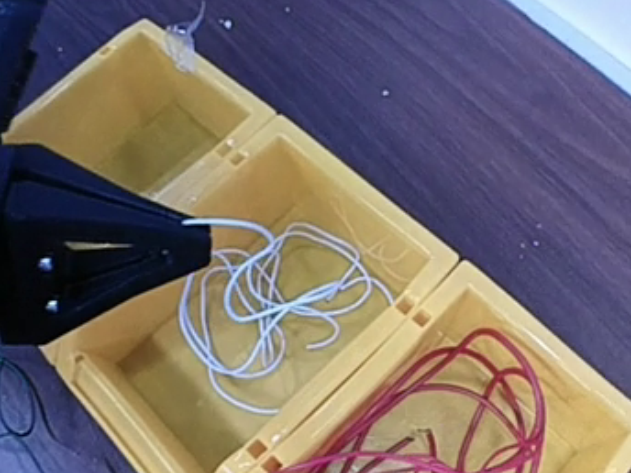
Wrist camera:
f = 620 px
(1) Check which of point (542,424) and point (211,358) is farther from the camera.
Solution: point (211,358)
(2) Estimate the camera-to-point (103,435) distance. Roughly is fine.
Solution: 0.33 m
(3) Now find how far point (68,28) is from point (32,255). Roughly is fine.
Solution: 0.35 m
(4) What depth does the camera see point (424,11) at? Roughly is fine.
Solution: 0.45 m
